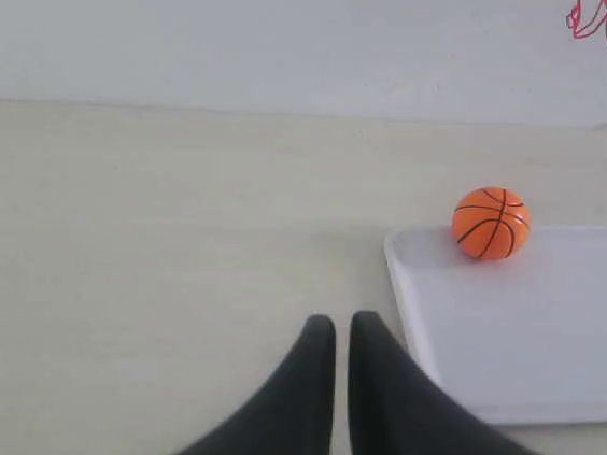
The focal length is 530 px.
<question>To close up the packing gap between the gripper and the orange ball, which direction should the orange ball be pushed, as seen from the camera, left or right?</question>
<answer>Left.</answer>
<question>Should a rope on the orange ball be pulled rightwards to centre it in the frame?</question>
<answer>No.</answer>
